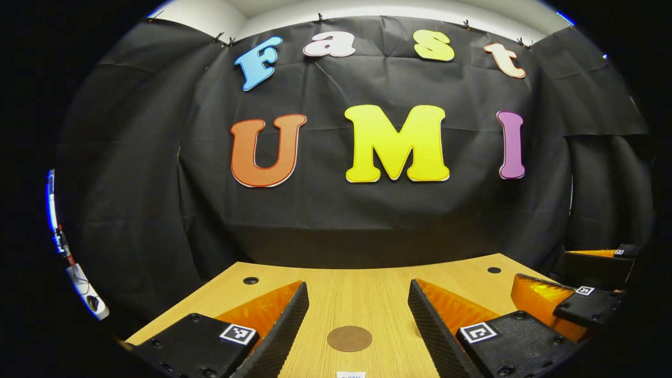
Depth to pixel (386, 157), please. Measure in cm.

~60.7 cm

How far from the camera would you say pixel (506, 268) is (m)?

~0.420 m

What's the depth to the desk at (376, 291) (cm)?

~44.6 cm

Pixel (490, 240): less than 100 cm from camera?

Yes

